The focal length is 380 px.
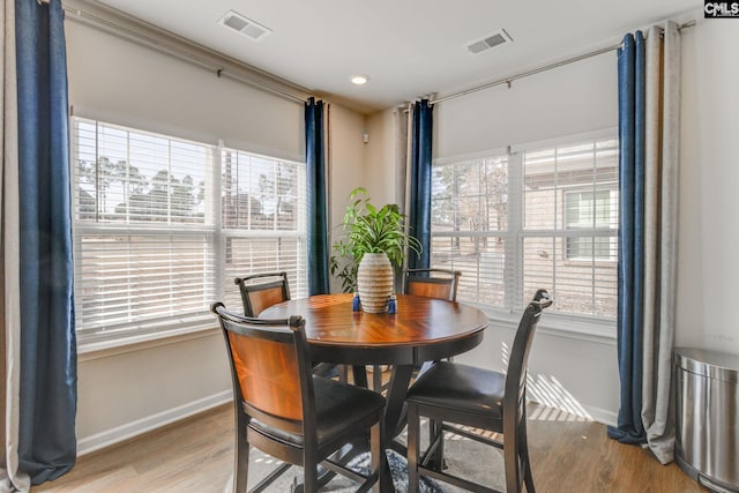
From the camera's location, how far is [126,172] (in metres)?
2.46

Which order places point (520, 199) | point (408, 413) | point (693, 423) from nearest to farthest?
point (408, 413) → point (693, 423) → point (520, 199)

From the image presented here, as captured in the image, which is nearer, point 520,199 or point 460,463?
point 460,463

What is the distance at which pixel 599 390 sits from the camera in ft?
8.80

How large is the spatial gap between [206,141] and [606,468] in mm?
3357

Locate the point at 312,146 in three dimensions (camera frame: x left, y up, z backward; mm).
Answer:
(525, 923, -3445)

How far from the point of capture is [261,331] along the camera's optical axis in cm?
131

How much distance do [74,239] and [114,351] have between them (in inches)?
28.9

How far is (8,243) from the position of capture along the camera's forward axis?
1879mm

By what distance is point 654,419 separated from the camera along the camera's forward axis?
7.61 ft

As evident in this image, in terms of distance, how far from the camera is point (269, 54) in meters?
2.84

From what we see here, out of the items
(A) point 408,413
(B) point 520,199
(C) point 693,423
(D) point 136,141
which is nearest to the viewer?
(A) point 408,413

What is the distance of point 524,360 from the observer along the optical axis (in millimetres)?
1573

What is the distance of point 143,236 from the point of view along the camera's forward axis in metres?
2.54

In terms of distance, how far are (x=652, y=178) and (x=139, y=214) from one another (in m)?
3.31

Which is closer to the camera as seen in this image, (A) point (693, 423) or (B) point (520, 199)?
(A) point (693, 423)

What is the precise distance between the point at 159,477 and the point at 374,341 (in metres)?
1.51

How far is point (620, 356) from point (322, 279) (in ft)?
7.80

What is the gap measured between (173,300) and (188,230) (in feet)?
1.72

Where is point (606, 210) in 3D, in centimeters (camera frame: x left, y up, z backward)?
(-170, 26, -269)

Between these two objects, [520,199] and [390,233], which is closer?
[390,233]

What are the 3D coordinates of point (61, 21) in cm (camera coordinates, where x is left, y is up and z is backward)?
(169, 124, -206)

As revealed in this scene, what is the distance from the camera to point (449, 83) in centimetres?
337
